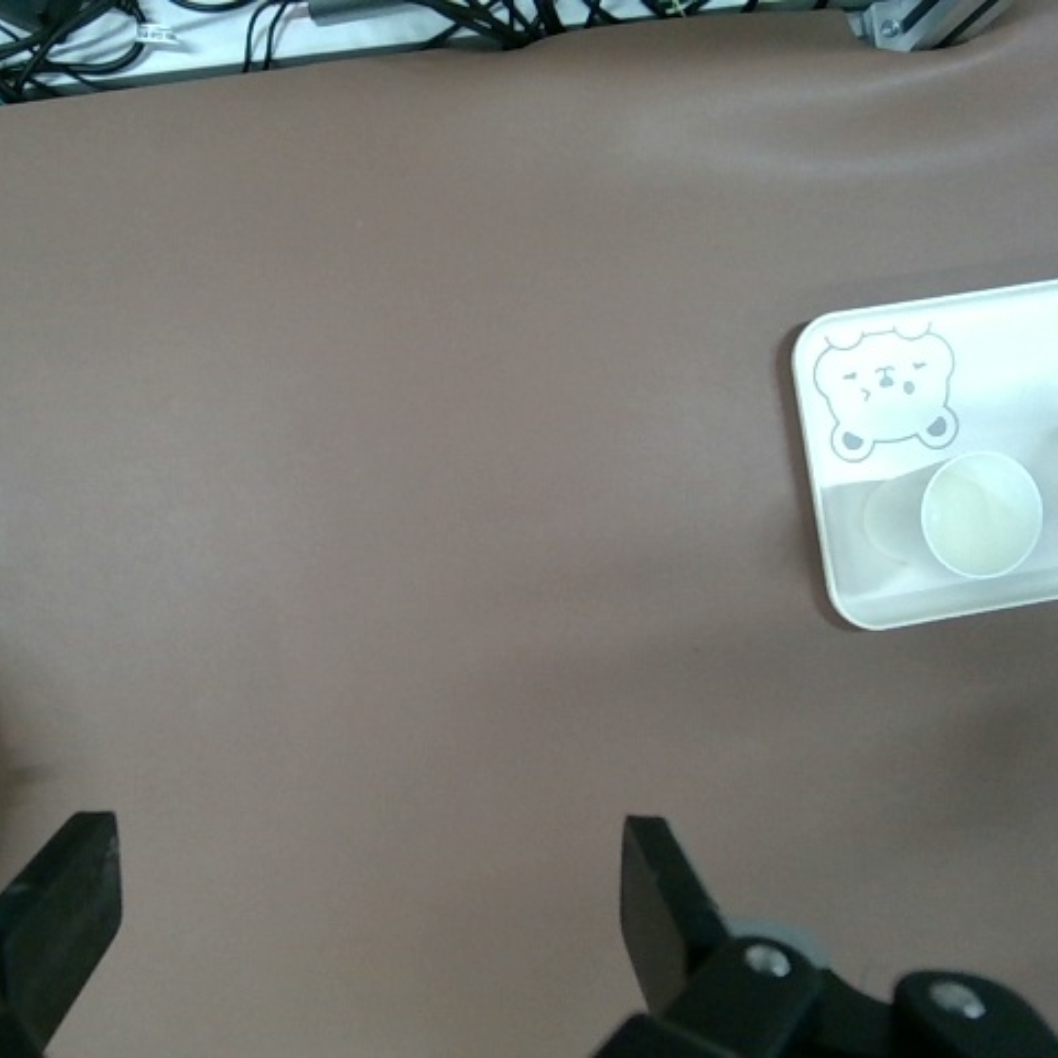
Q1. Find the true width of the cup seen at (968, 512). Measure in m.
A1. 0.068 m

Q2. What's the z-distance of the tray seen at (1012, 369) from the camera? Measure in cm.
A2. 59.9 cm

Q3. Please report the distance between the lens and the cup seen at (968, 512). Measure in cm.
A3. 51.1 cm

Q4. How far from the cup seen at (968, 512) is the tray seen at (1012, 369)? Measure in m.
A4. 0.163 m

